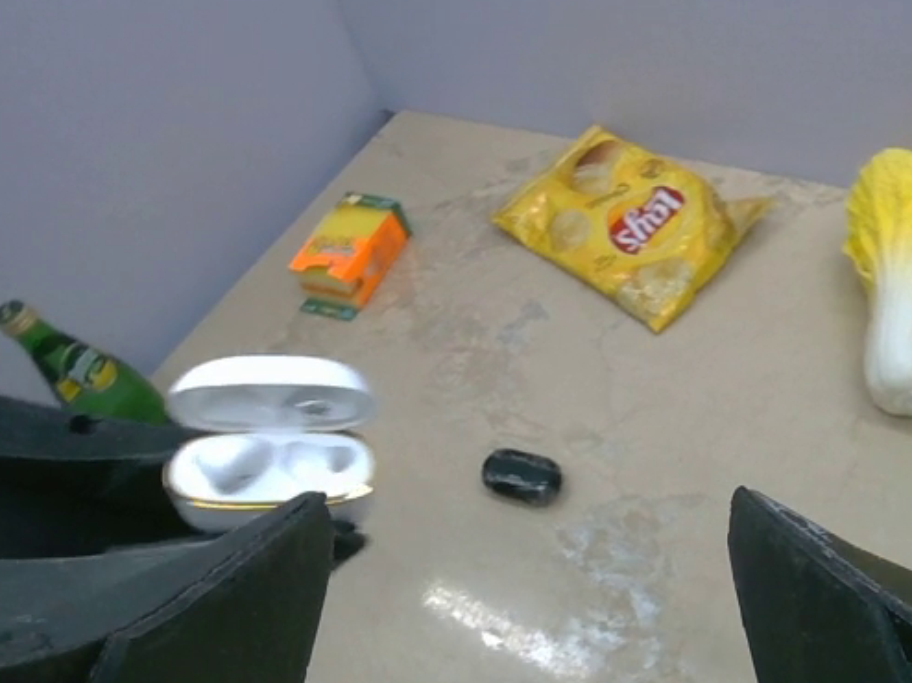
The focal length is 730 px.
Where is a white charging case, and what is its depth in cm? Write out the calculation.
Position in the image: (279, 416)
Opposite edges: (183, 444), (366, 444)
Size in the image = 366 - 183 = 183 px
True size: about 4.8 cm
Depth = focal length * true size / size in the image = 730 * 4.8 / 183 = 19.1 cm
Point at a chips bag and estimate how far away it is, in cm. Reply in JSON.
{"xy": [619, 215], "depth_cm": 70.5}
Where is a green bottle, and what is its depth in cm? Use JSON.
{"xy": [89, 381], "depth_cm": 60.8}
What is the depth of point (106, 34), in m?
0.656
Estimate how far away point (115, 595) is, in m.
0.090
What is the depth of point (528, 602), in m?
0.537
